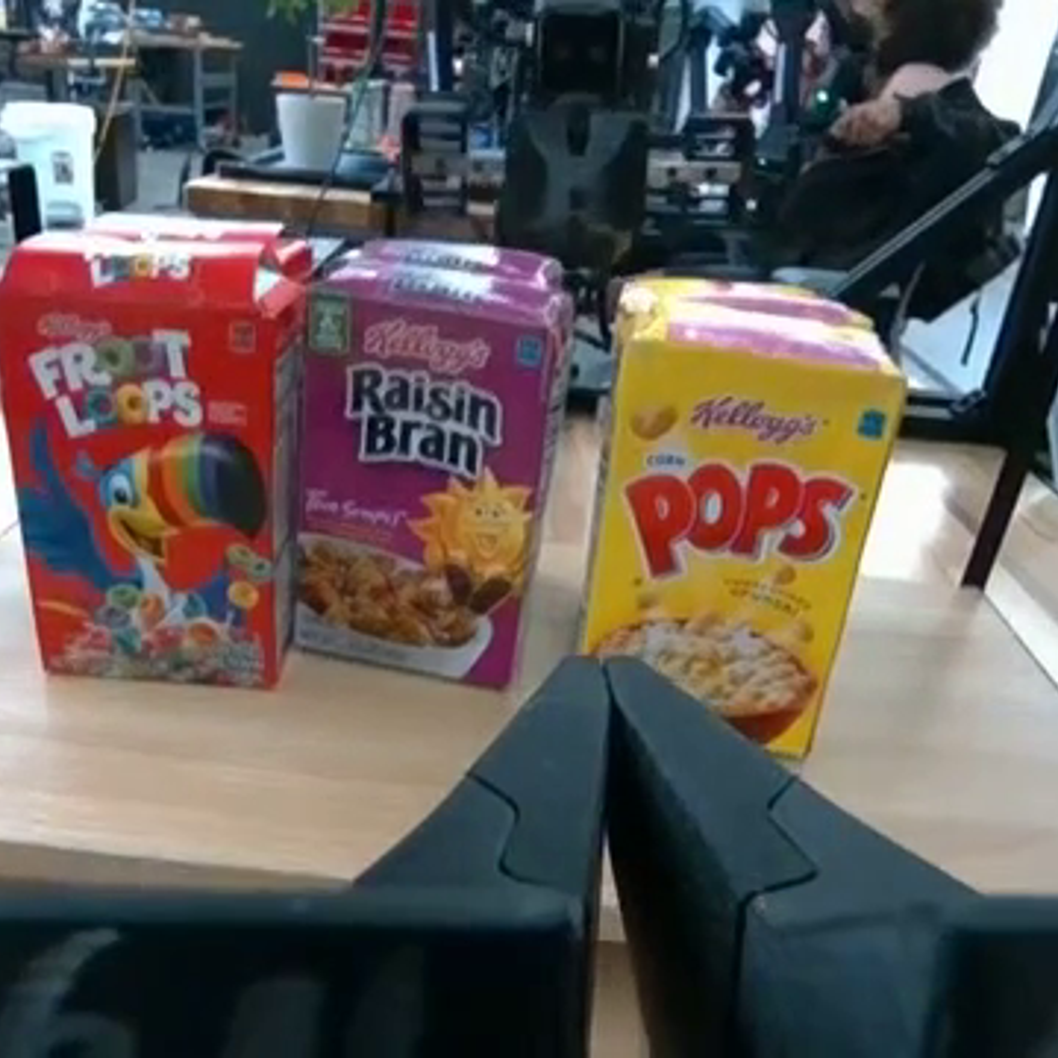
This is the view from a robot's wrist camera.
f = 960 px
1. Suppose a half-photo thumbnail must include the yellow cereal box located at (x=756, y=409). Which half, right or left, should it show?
Right
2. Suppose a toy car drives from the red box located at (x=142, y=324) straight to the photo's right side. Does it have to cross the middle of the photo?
Yes
